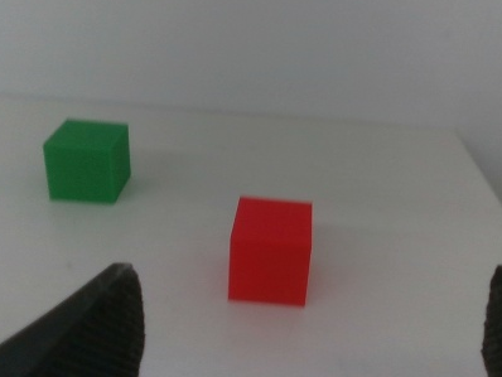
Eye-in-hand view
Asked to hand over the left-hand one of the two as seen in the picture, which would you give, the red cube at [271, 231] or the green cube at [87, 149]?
the green cube
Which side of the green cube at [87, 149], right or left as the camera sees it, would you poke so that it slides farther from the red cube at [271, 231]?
right
